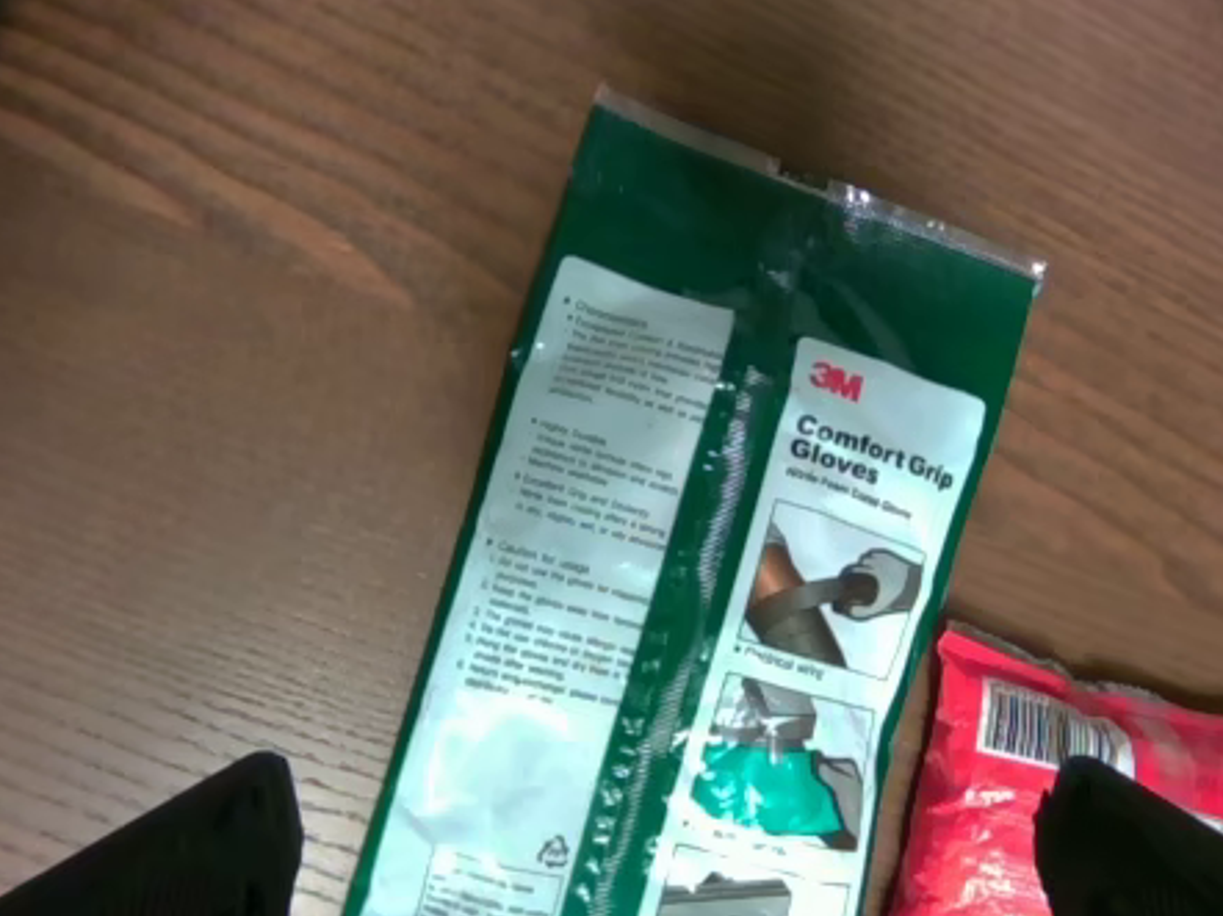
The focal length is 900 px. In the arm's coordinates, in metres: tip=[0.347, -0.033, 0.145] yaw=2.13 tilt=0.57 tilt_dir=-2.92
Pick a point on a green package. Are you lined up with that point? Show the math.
Green package: at (762, 358)
Going straight down, the gripper lands at: (546, 660)
Offset right in the picture ≈ 0.057 m
Offset up in the picture ≈ 0.081 m
Picture right, in the arm's axes = (cos(yaw), sin(yaw)) = (cos(2.13), sin(2.13)) = (-0.531, 0.848)
Picture up, in the arm's axes = (-sin(yaw), cos(yaw)) = (-0.848, -0.531)
Move = offset right · picture right + offset up · picture up = 0.057 · (-0.531, 0.848) + 0.081 · (-0.848, -0.531) = (-0.099, 0.005) m
New position = tip + move = (0.347, -0.033) + (-0.099, 0.005) = (0.248, -0.028) m
Distance to move = √((-0.099)² + 0.005²) = 0.099 m
Lined up (within 0.02 m)? 0.099 ≥ 0.02, so no
